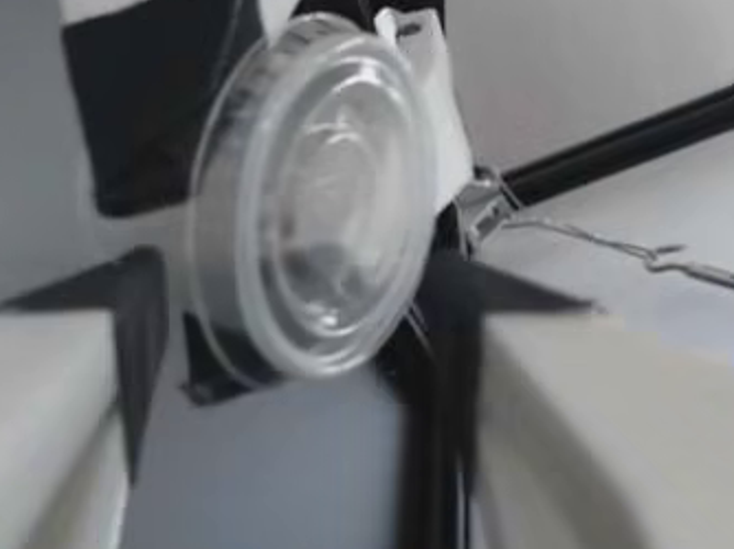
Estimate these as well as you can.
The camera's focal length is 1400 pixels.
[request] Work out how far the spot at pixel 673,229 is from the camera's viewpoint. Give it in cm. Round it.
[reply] approx. 73 cm
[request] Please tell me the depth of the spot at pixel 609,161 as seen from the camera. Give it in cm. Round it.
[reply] approx. 76 cm
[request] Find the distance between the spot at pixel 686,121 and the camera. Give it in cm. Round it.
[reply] approx. 75 cm
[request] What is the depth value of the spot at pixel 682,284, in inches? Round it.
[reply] approx. 28 in
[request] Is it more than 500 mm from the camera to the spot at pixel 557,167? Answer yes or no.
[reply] yes
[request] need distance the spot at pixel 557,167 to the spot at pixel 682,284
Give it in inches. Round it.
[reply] approx. 4 in
